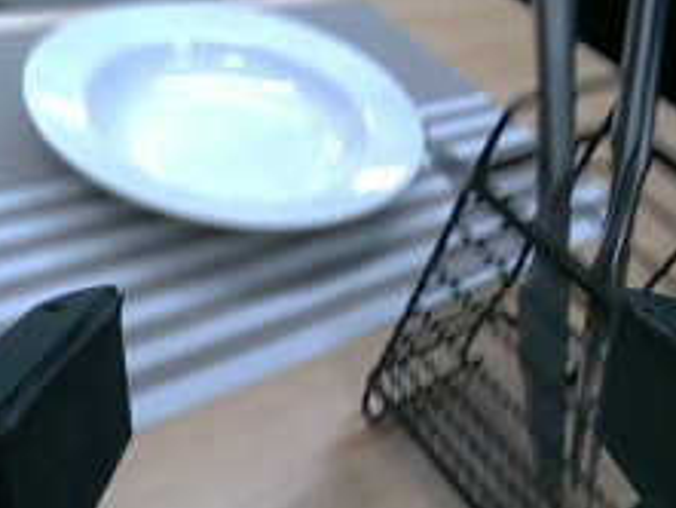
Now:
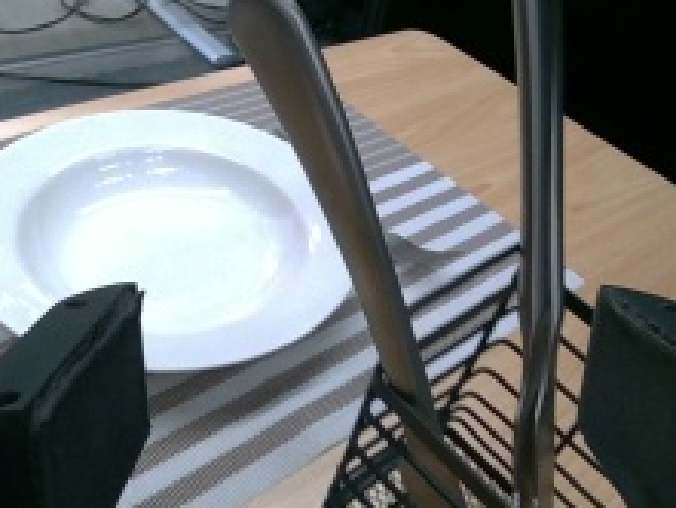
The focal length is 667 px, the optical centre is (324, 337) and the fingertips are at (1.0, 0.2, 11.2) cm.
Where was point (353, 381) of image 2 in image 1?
[405, 271]
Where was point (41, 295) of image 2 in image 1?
[109, 148]
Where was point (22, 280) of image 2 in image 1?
[92, 133]
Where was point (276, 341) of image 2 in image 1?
[335, 216]
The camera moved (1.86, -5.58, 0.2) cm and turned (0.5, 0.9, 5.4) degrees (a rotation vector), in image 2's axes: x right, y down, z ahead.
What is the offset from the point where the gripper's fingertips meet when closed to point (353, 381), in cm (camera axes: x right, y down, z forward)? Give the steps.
In image 1: (405, 271)
Lens distortion: small
Corrected for the turn = (405, 271) rotated by (-0.5, -0.9, -5.4) degrees = (388, 270)
Disparity in y = 270 - 381 = -111 px
Pixels from centre = 270 - 337 = -67 px
Depth = (focal length · move down - pixels from centre · move ahead) / disparity = (667 · (-5.58) - (-67) · 0.2) / (-111) = (-3721.86 - (-13.4)) / (-111) = -3708.46 / (-111) = 33.4 cm
Right of the camera = (x - centre x) · depth / focal length = (353 - 324) · 33.4 / 667 = 1.5 cm
Down from the camera = (y - centre y) · depth / focal length = (381 - 337) · 33.4 / 667 = 2.2 cm
From the fingertips = (right, down, depth) - fingertips = (1.5, 2.2, 33.4) - (1.0, 0.2, 11.2) = (0.5, 2.0, 22.2) cm
If I closed now, would that point be between the fingertips? no
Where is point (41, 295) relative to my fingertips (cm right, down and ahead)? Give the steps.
In image 1: (109, 148)
Lens distortion: small
Corrected for the turn = (109, 148) rotated by (-0.5, -0.9, -5.4) degrees = (81, 175)
Disparity in y = 175 - 295 = -120 px
Pixels from centre = 175 - 337 = -162 px
Depth = (focal length · move down - pixels from centre · move ahead) / disparity = (667 · (-5.58) - (-162) · 0.2) / (-120) = (-3721.86 - (-32.4)) / (-120) = -3689.46 / (-120) = 30.7 cm
Right of the camera = (x - centre x) · depth / focal length = (41 - 324) · 30.7 / 667 = -13.0 cm
Down from the camera = (y - centre y) · depth / focal length = (295 - 337) · 30.7 / 667 = -1.9 cm
From the fingertips = (right, down, depth) - fingertips = (-13.0, -1.9, 30.7) - (1.0, 0.2, 11.2) = (-14.0, -2.1, 19.5) cm
If I closed now, would that point be between the fingertips? no
